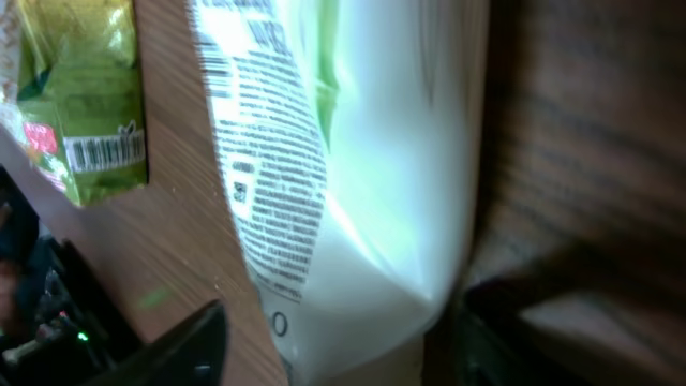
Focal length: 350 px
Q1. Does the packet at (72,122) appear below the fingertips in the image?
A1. No.

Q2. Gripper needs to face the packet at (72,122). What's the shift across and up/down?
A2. 12.7 centimeters to the left and 3.3 centimeters up.

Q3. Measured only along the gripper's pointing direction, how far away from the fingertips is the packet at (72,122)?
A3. 8.9 centimeters in the pointing direction.

